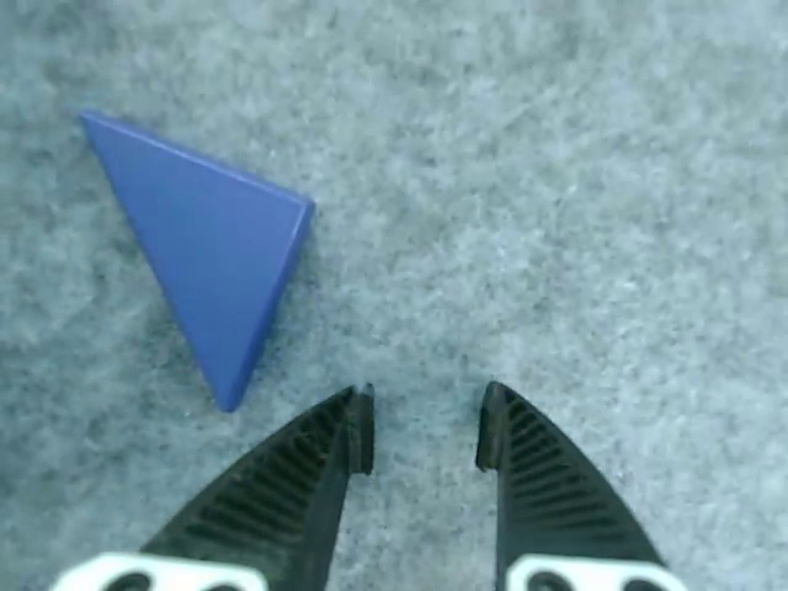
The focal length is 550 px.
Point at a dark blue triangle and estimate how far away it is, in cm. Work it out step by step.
Position in the image: (219, 233)
Edge pixels: (151, 264), (296, 194)
Size in the image = sqrt((296 - 151)**2 + (264 - 194)**2) = 161 px
Physical size ~ 3.1 cm
Distance from the camera = focal length * physical size / size in the image = 550 * 3.1 / 161 = 10.6 cm
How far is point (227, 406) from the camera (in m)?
0.111
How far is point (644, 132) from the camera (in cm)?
11.4
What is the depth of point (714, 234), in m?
0.116
